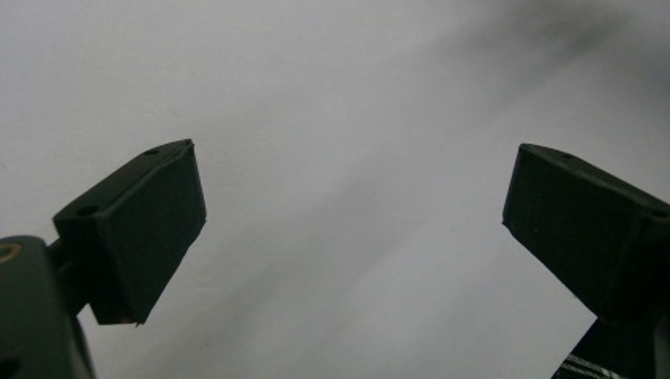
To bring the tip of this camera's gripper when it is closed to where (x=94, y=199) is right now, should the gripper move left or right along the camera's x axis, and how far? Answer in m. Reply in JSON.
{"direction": "left", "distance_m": 0.051}

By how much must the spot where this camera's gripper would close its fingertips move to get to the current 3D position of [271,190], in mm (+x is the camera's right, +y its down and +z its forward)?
(-36, 5, 62)

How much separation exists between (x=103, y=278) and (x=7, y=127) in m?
0.155

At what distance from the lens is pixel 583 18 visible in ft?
0.974

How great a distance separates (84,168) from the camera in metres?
0.159

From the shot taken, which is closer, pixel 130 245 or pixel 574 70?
pixel 130 245

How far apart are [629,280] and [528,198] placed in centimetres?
2.8

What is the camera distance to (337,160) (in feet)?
0.607

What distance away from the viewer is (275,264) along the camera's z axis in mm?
154

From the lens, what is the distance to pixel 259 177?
17.2cm

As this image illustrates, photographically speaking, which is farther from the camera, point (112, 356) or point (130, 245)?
point (112, 356)

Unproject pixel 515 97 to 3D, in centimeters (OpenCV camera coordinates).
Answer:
(12.4, -6.4, 23.4)

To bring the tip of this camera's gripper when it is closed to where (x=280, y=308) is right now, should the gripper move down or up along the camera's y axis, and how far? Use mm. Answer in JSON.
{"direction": "down", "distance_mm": 55}

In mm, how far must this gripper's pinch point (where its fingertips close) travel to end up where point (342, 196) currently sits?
68

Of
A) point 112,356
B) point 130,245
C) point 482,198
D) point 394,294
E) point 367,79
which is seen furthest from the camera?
point 367,79

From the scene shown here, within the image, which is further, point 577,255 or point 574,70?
point 574,70

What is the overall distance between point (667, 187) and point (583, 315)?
4.82 inches

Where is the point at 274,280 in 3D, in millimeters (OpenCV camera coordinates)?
(-27, 40, 151)

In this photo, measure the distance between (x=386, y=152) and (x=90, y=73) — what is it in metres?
0.166

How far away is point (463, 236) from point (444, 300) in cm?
3.6

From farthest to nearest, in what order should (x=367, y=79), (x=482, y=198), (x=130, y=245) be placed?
(x=367, y=79), (x=482, y=198), (x=130, y=245)

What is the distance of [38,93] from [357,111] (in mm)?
167

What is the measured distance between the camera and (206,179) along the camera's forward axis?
0.548 feet

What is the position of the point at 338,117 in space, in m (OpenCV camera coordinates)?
(0.002, -0.042, 0.199)

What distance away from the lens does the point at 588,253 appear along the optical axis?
0.231ft

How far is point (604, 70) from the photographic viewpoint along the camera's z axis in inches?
10.52

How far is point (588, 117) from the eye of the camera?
23.8 centimetres
